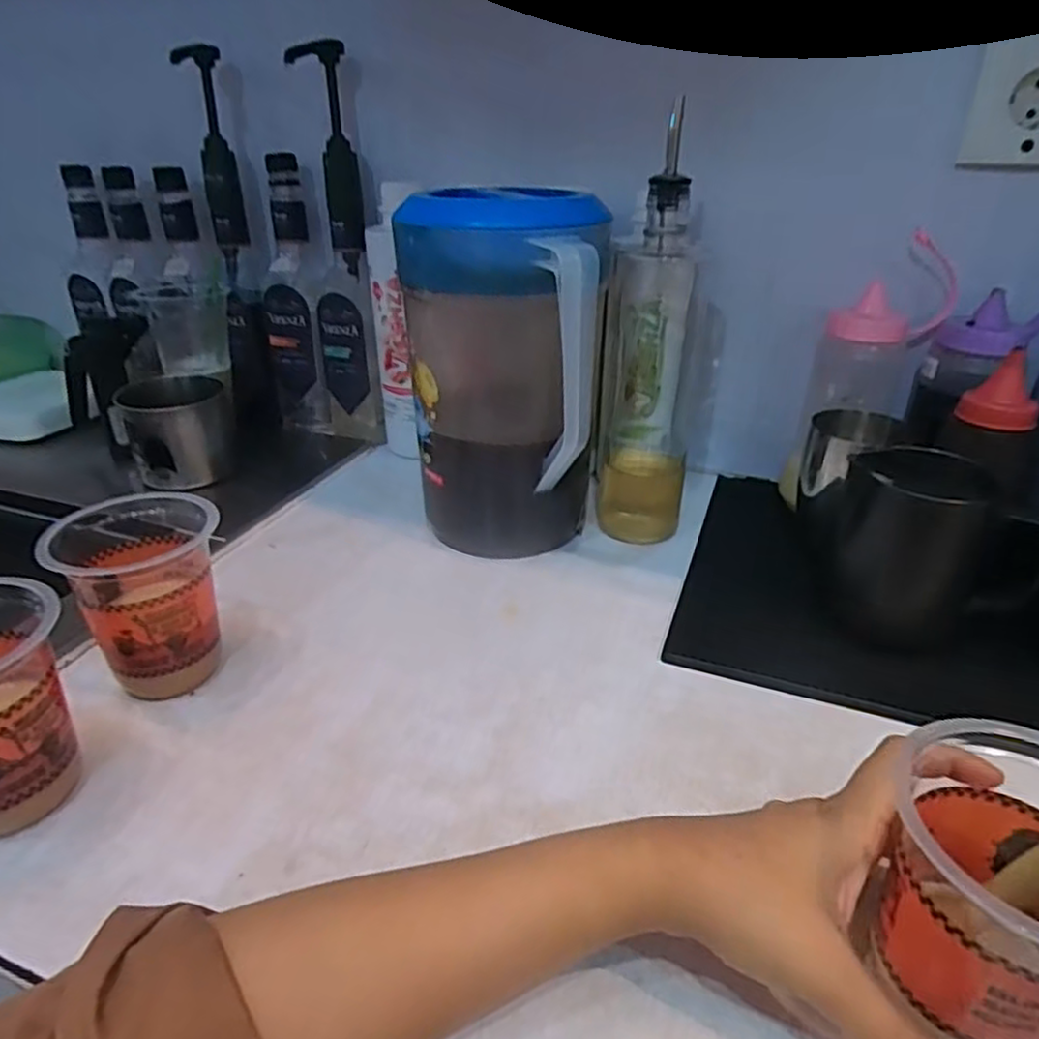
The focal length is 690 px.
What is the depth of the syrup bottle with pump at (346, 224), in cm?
69.1
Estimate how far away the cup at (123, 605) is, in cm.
42.6
